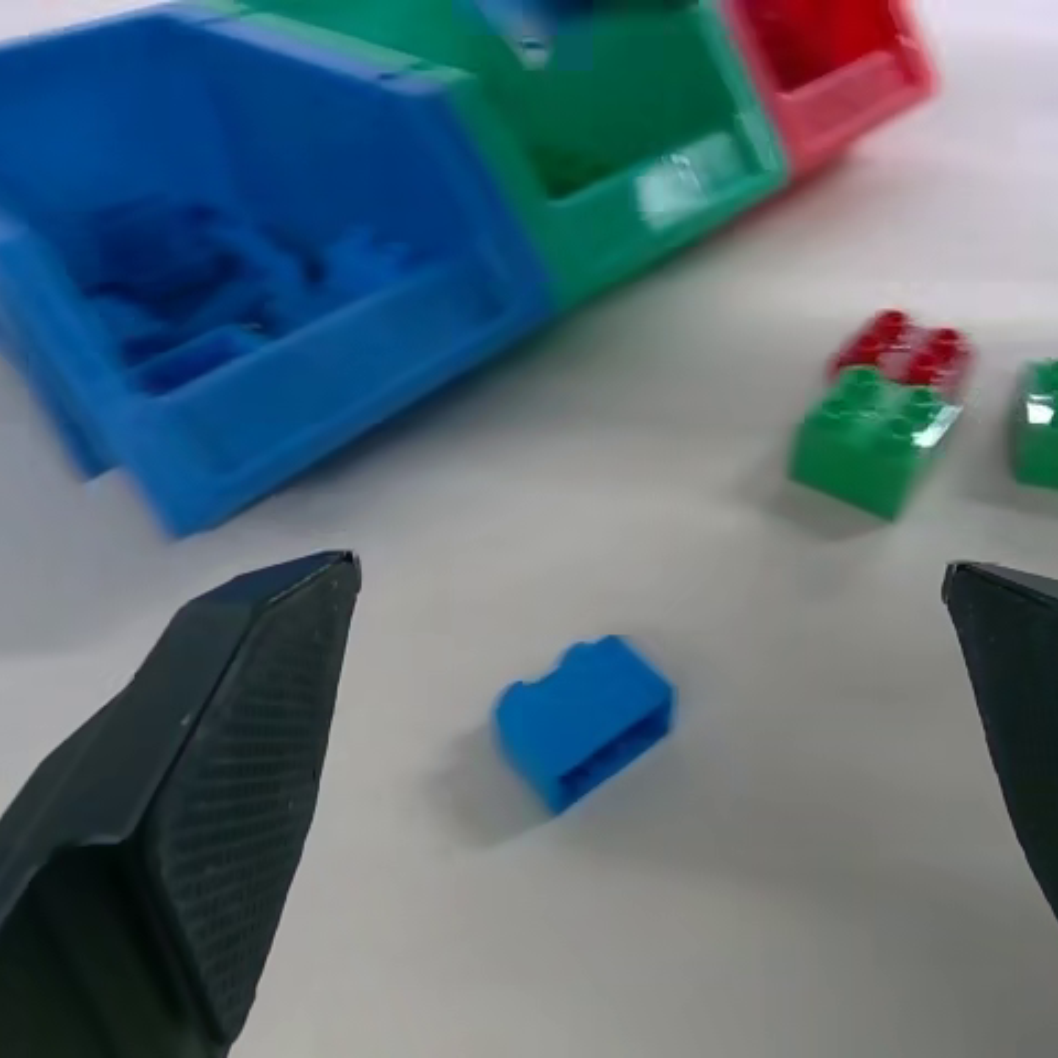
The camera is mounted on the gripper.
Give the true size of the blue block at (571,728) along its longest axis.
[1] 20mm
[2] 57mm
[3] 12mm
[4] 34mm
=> 4
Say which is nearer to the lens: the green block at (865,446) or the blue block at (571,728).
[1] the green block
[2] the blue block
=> 2
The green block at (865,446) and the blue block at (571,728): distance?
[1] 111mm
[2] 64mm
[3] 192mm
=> 1
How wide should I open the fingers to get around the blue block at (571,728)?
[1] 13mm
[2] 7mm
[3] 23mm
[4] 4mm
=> 3
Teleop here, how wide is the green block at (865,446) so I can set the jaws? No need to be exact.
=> 32mm.
